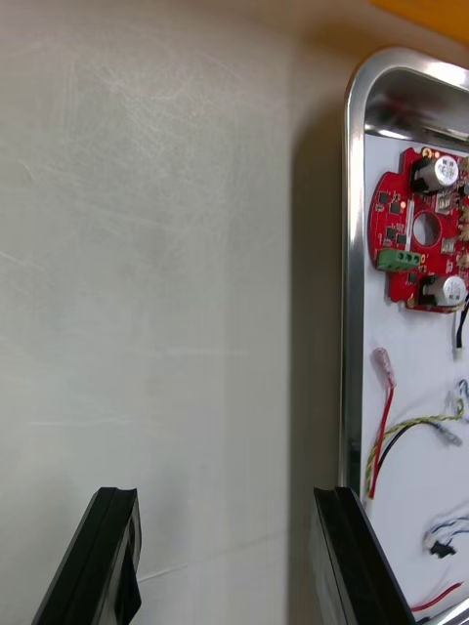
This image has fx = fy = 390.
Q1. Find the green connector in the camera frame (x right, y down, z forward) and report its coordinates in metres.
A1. (0.085, -0.028, 0.205)

